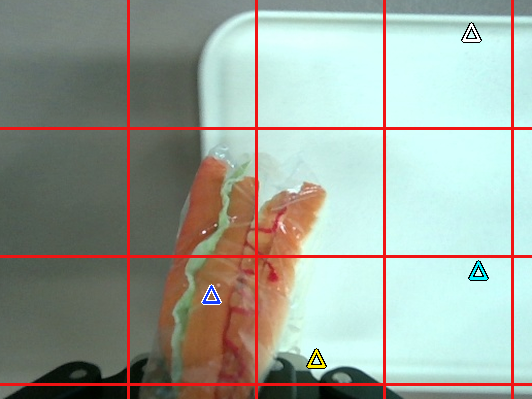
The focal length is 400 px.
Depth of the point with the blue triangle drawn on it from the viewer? approx. 11.1 centimetres
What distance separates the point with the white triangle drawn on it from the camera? approx. 22.4 centimetres
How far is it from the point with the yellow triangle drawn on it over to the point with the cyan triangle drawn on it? approx. 13.7 centimetres
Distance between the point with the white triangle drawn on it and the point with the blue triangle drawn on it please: approx. 20.9 centimetres
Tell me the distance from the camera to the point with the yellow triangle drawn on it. approx. 31.3 centimetres
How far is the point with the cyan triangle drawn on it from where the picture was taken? approx. 28.2 centimetres
